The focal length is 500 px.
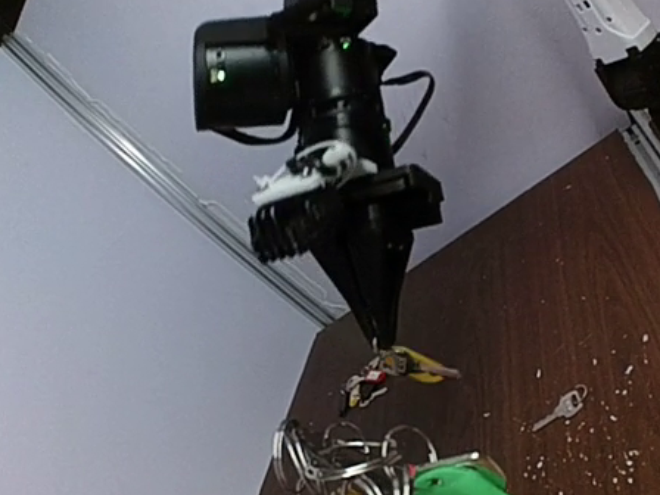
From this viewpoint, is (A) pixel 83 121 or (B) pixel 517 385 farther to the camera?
(A) pixel 83 121

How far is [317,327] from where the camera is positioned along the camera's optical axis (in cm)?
105.7

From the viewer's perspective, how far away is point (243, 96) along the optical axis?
0.286 metres

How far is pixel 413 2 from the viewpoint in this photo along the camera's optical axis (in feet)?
2.121

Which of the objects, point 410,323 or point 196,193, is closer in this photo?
point 410,323

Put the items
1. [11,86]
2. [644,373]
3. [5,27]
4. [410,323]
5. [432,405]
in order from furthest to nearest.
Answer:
[5,27]
[11,86]
[410,323]
[432,405]
[644,373]

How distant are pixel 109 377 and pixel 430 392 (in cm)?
48.7

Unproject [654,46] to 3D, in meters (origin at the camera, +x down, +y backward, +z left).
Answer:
(-0.205, -0.384, -0.309)

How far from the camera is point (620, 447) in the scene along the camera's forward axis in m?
0.310

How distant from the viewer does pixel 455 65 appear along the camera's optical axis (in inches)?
26.84

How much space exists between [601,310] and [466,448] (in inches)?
7.65

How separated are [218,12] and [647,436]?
810mm

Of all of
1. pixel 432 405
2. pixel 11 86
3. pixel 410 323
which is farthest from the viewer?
pixel 11 86

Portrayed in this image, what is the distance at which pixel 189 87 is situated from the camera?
84.4 centimetres

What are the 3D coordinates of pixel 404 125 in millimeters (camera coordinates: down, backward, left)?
(-192, -760, -114)

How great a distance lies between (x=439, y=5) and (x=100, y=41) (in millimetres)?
620

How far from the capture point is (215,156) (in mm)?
918

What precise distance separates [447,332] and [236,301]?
1.530ft

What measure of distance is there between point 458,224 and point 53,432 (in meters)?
0.722

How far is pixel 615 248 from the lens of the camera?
0.474 meters

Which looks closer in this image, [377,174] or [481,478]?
[481,478]

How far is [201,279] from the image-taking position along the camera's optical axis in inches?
36.66

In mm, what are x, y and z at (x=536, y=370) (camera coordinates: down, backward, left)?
(121, -449, -203)
